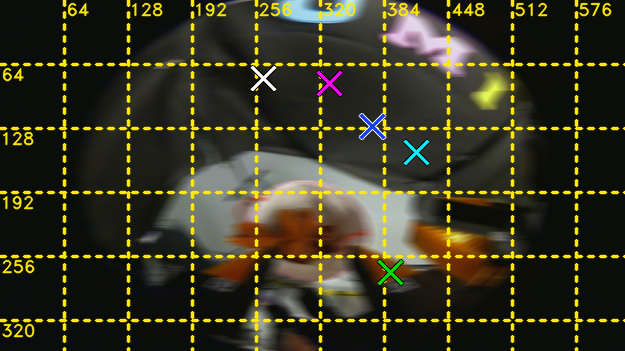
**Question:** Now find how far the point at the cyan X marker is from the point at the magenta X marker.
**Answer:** About 57.8 cm.

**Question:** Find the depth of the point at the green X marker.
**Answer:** About 7.9 cm.

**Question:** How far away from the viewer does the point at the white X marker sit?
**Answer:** About 53.7 cm.

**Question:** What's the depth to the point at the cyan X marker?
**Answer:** About 68.1 cm.

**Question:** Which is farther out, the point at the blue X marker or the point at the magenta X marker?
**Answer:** The point at the blue X marker.

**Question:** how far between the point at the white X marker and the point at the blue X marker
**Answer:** About 56.4 cm.

